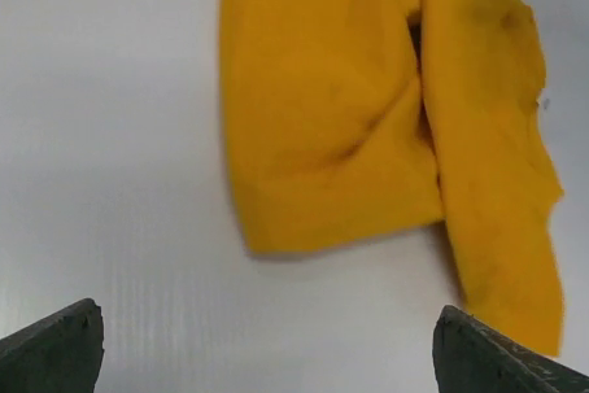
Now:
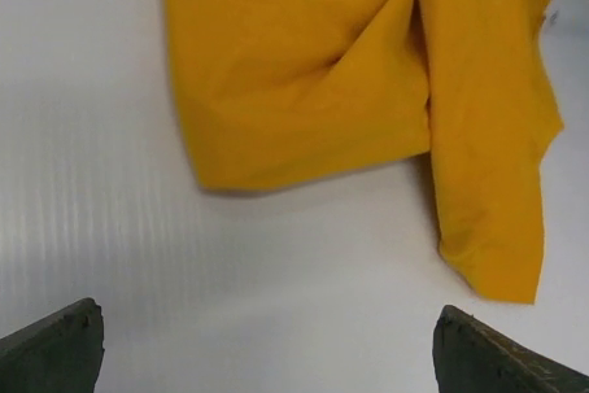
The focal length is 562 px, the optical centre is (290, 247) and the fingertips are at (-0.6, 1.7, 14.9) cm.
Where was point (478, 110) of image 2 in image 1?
[482, 184]
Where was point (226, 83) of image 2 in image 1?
[271, 169]
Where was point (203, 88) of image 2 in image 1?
[252, 174]
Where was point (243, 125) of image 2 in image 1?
[284, 200]
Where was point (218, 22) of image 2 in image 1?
[263, 123]
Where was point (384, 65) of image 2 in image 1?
[397, 149]
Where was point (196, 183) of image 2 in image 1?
[246, 249]
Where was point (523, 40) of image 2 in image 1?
[516, 126]
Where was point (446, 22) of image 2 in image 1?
[445, 114]
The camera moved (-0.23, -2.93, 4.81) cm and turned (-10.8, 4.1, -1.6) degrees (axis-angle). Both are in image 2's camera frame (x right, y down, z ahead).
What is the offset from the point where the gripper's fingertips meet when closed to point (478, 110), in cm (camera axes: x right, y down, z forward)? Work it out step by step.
In image 1: (482, 184)
Lens distortion: small
Without the rotation = (482, 184) rotated by (10.8, -4.1, 1.6) degrees = (448, 81)
Parallax in x = 448 − 478 = -30 px
Pixels from centre = 448 − 290 = 158 px
Depth = (focal length × move right − pixels from centre × move ahead) ÷ parallax = (562 × (-0.23) − 158 × 4.81) ÷ (-30) = (-129.26 − 759.98) ÷ (-30) = -889.24 ÷ (-30) = 29.6 cm
Right of the camera = (x − centre x) × depth ÷ focal length = (478 − 290) × 29.6 ÷ 562 = 9.9 cm
Down from the camera = (y − centre y) × depth ÷ focal length = (110 − 247) × 29.6 ÷ 562 = -7.2 cm
Offset = (right, down, depth) − fingertips = (9.9, -7.2, 29.6) − (-0.6, 1.7, 14.9) = (10.5, -8.9, 14.7) cm
Between the fingers? no
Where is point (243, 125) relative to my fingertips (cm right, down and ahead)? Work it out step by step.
In image 1: (284, 200)
Lens distortion: small
Without the rotation = (284, 200) rotated by (10.8, -4.1, 1.6) degrees = (246, 89)
Parallax in y = 89 − 125 = -36 px
Pixels from centre = 89 − 247 = -158 px
Depth = (focal length × move down − pixels from centre × move ahead) ÷ parallax = (562 × (-2.93) − (-158) × 4.81) ÷ (-36) = (-1646.66 − (-759.98)) ÷ (-36) = -886.68 ÷ (-36) = 24.6 cm
Right of the camera = (x − centre x) × depth ÷ focal length = (243 − 290) × 24.6 ÷ 562 = -2.1 cm
Down from the camera = (y − centre y) × depth ÷ focal length = (125 − 247) × 24.6 ÷ 562 = -5.3 cm
Offset = (right, down, depth) − fingertips = (-2.1, -5.3, 24.6) − (-0.6, 1.7, 14.9) = (-1.5, -7.0, 9.7) cm
Between the fingers? no
